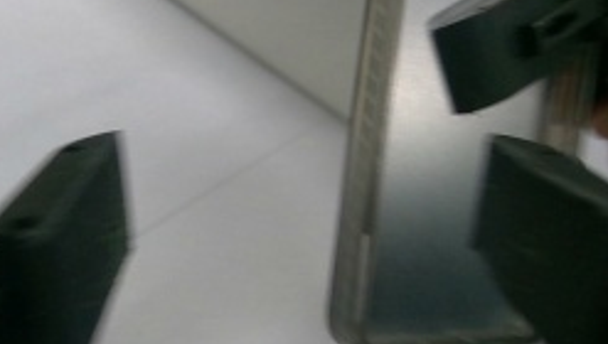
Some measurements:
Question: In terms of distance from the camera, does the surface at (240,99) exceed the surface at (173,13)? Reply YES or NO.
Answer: NO

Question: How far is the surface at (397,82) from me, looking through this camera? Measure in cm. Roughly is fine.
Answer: I'd estimate 16 cm.

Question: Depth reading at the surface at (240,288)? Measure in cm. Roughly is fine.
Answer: I'd estimate 23 cm.

